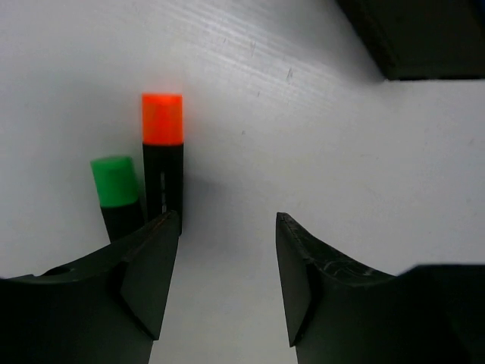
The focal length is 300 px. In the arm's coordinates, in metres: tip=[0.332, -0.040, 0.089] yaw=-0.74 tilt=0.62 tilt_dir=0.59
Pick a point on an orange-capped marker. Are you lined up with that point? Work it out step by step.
Orange-capped marker: at (162, 152)
Where the gripper would land if it went straight down: (213, 177)
Gap right in the image ~ -0.035 m
Gap up in the image ~ 0.024 m
Image right, in the arm's axes = (cos(yaw), sin(yaw)) = (cos(-0.74), sin(-0.74)) = (0.738, -0.674)
Image up, in the arm's axes = (-sin(yaw), cos(yaw)) = (0.674, 0.738)
Move = gap right * image right + gap up * image up = -0.035 * (0.738, -0.674) + 0.024 * (0.674, 0.738) = (-0.010, 0.041) m
Goal = tip + move = (0.332, -0.040) + (-0.010, 0.041) = (0.322, 0.001) m
Length of the move = sqrt((-0.010)**2 + 0.041**2) = 0.042 m
Lined up (within 0.02 m)? 0.042 >= 0.02, so no
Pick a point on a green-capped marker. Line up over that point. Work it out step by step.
Green-capped marker: at (115, 186)
Where the gripper would land if it went straight down: (213, 177)
Gap right in the image ~ -0.068 m
Gap up in the image ~ 0.000 m
Image right, in the arm's axes = (cos(yaw), sin(yaw)) = (cos(-0.74), sin(-0.74)) = (0.738, -0.674)
Image up, in the arm's axes = (-sin(yaw), cos(yaw)) = (0.674, 0.738)
Move = gap right * image right + gap up * image up = -0.068 * (0.738, -0.674) + 0.000 * (0.674, 0.738) = (-0.050, 0.046) m
Goal = tip + move = (0.332, -0.040) + (-0.050, 0.046) = (0.282, 0.006) m
Length of the move = sqrt((-0.050)**2 + 0.046**2) = 0.068 m
Lined up before the move (within 0.02 m)? 0.068 >= 0.02, so no
